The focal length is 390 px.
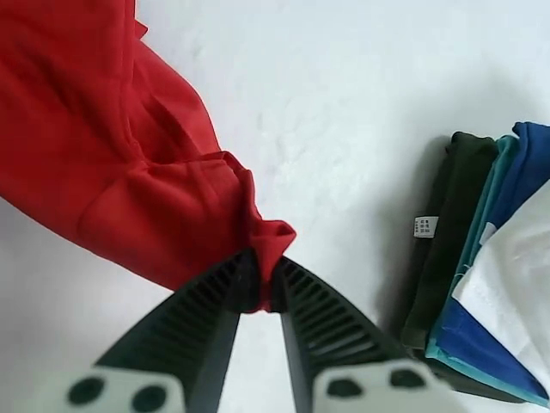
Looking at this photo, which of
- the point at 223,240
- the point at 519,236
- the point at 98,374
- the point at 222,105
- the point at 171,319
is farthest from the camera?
the point at 222,105

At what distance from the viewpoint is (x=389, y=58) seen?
284mm

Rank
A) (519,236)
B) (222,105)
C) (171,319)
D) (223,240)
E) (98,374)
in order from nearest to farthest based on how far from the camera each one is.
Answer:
1. (98,374)
2. (171,319)
3. (223,240)
4. (519,236)
5. (222,105)

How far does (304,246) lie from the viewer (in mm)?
260

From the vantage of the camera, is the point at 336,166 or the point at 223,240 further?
the point at 336,166

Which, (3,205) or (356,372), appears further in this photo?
(3,205)

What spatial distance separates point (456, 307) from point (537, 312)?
3.9cm

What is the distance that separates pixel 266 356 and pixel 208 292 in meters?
0.157

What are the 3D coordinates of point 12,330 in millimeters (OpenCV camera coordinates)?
(-153, 70, 218)

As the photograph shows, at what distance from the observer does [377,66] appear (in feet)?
0.922

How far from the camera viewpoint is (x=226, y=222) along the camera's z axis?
159 millimetres

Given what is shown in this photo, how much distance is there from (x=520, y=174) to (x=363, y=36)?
141 mm

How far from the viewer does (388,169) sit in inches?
10.94

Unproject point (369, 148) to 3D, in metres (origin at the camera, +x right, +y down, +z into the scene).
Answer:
(0.060, -0.041, 0.275)

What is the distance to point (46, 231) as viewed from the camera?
0.740 feet

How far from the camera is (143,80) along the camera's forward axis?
20.4cm

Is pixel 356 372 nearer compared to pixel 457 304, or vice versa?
pixel 356 372

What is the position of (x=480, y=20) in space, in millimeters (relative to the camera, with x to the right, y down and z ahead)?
(154, -146, 304)

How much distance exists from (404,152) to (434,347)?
0.132m

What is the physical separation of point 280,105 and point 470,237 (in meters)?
0.149

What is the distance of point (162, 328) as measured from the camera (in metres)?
0.094

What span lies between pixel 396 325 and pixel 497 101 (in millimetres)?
190

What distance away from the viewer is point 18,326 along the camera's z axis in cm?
21.8
